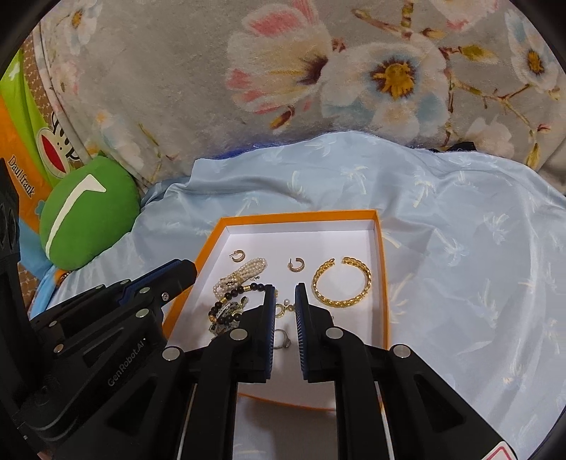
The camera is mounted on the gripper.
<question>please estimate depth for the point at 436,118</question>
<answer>Looks like 0.258 metres.</answer>
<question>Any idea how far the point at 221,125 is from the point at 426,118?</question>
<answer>Roughly 0.360 metres.</answer>
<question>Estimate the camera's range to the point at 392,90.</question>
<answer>About 0.240 metres from the camera.</answer>
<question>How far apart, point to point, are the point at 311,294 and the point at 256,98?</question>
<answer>Straight line: 0.303 metres.</answer>
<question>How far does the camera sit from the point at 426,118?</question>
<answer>That's 0.266 metres.</answer>
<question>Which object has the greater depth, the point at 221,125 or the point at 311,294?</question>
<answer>The point at 221,125 is the farther one.</answer>
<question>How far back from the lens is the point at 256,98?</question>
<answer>Looks like 0.300 metres.</answer>
